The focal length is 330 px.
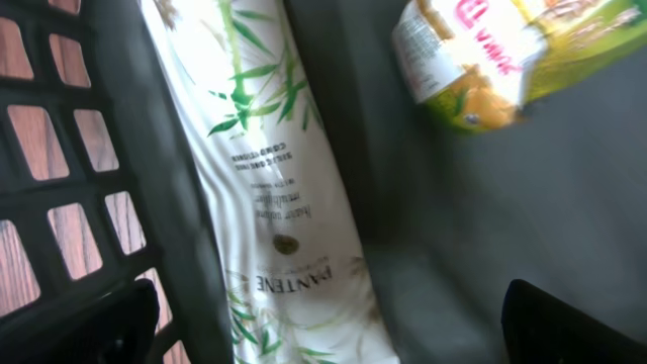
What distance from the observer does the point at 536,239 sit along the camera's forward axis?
0.14 m

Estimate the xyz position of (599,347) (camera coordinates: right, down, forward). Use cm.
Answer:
(5.1, 3.1, 6.0)

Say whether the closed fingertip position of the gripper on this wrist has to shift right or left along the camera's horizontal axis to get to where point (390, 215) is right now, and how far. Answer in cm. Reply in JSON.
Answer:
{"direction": "right", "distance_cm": 3.1}

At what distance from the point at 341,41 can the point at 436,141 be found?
6.0 centimetres

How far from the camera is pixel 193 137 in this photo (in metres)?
0.12

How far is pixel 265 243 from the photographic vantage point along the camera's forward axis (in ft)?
0.41

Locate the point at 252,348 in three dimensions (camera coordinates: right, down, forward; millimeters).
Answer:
(-30, 69, 137)

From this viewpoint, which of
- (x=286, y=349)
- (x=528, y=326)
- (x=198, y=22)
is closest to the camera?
(x=528, y=326)

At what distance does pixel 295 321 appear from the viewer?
0.429 ft

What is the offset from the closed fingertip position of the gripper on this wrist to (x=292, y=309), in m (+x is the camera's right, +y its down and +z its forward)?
(-0.012, 0.016, 0.034)

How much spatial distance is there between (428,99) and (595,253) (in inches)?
4.06

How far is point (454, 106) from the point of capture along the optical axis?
11.7 centimetres

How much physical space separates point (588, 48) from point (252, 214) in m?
0.12

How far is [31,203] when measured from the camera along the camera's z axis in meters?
0.10

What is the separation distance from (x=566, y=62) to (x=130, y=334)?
0.493ft

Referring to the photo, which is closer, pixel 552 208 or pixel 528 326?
pixel 528 326

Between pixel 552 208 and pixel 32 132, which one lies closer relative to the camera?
pixel 32 132

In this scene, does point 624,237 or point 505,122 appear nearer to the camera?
point 505,122

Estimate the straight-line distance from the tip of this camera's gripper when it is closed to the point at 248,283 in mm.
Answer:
47

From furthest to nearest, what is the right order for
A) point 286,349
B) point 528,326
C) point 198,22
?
1. point 286,349
2. point 198,22
3. point 528,326

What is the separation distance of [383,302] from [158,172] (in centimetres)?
12.2

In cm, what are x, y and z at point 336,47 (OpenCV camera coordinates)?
(0.5, -5.9, 14.3)

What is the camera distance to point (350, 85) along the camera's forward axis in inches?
5.69

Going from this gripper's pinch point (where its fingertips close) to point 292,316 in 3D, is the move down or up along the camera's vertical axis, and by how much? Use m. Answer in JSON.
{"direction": "down", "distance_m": 0.020}

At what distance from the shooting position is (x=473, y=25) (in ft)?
0.34

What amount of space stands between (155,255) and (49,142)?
0.202 ft

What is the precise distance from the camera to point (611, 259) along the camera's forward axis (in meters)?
0.14
